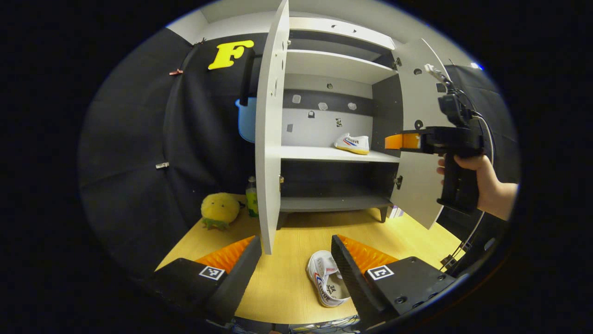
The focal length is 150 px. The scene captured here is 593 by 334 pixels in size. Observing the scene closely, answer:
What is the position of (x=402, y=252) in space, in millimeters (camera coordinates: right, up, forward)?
(389, -344, 348)

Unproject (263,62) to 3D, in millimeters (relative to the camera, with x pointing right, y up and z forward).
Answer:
(-47, 178, 164)

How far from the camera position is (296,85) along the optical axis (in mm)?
640

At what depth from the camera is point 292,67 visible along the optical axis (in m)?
0.546

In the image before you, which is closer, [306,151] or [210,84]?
[306,151]

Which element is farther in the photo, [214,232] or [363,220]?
[363,220]

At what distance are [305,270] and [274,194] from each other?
286mm

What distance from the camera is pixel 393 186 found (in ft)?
1.690

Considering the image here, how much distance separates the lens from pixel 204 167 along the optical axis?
804 mm

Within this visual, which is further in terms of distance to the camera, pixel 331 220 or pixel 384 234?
pixel 331 220

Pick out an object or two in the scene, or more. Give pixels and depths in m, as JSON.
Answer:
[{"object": "yellow plush toy", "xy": [220, 209], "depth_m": 0.535}, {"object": "green bottle", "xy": [251, 197], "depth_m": 0.619}, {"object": "white shoe", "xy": [352, 143], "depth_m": 0.534}, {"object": "blue container", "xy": [245, 119], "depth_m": 0.768}, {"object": "wooden table", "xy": [296, 236], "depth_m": 0.500}, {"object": "shoe cabinet", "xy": [333, 155], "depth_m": 0.455}]

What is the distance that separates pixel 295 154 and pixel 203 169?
66.7cm

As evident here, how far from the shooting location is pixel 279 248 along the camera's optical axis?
1.435ft

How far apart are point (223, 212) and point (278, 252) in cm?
29.3

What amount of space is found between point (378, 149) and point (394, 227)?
437 millimetres

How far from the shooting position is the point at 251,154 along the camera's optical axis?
82.9 cm

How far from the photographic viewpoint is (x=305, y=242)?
0.470m

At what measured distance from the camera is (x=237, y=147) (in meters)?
0.807
